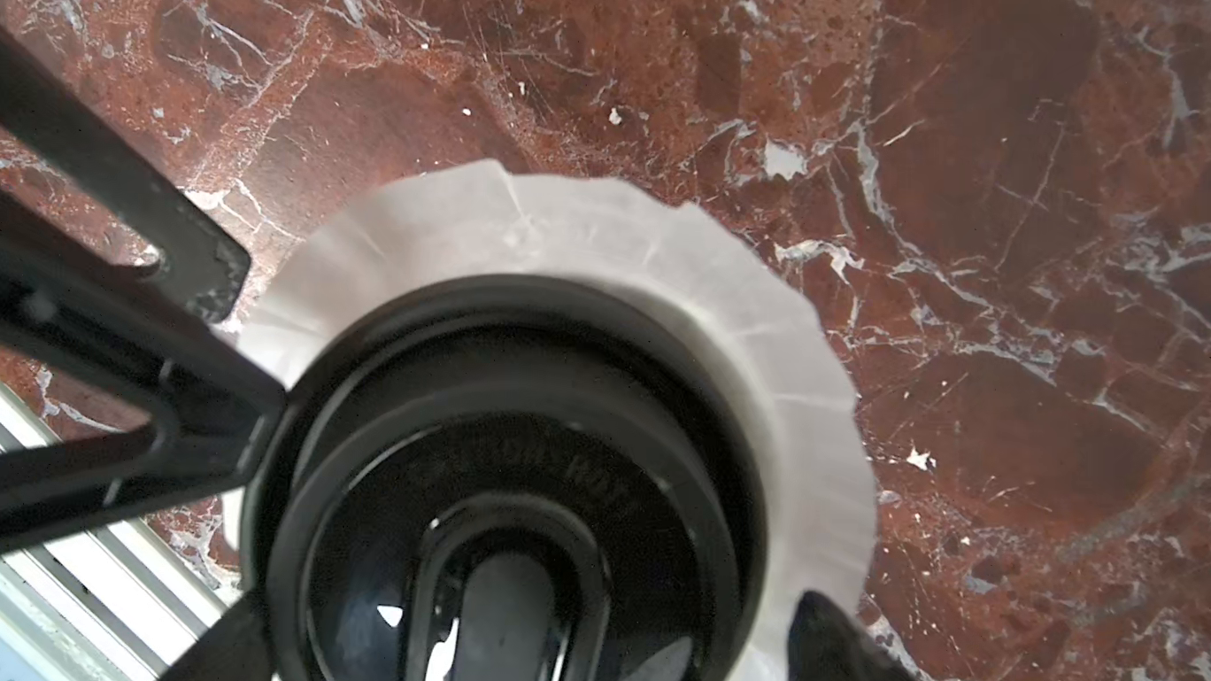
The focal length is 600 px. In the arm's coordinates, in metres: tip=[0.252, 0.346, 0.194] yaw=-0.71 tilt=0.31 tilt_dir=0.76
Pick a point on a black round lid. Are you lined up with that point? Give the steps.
Black round lid: at (514, 571)
Where the gripper would land: (532, 614)
Error right in the picture ≈ -0.003 m
Error up in the picture ≈ 0.012 m
Picture right, in the arm's axes = (cos(yaw), sin(yaw)) = (cos(-0.71), sin(-0.71)) = (0.758, -0.652)
Picture up, in the arm's axes = (-sin(yaw), cos(yaw)) = (0.652, 0.758)
Move = error right · picture right + error up · picture up = -0.003 · (0.758, -0.652) + 0.012 · (0.652, 0.758) = (0.006, 0.011) m
Target = tip + move = (0.252, 0.346) + (0.006, 0.011) = (0.258, 0.357) m
Distance to move = √(0.006² + 0.011²) = 0.013 m
Lined up (within 0.02 m)? 0.013 < 0.02, so yes
